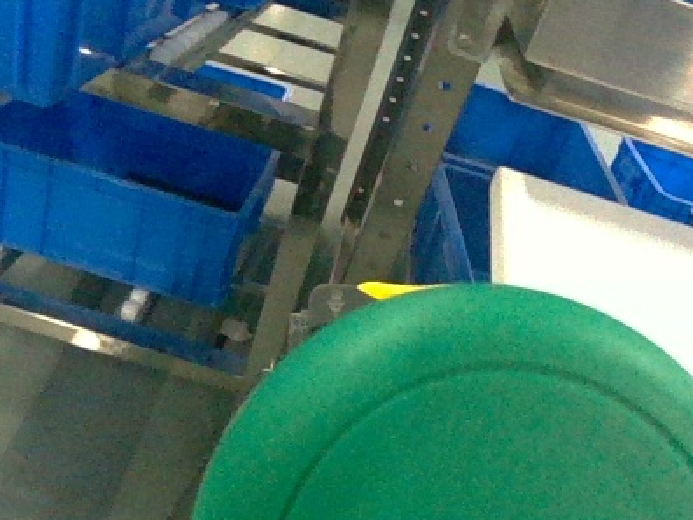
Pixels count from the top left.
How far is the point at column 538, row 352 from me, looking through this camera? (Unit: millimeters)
~80mm.
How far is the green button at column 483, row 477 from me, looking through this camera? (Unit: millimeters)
~78mm.
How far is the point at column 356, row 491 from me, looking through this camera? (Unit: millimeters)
~78mm.
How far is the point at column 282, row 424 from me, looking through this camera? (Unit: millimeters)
~79mm.
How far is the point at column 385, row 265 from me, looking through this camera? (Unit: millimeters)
~834mm.
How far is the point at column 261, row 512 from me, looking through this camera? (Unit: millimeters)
~77mm.
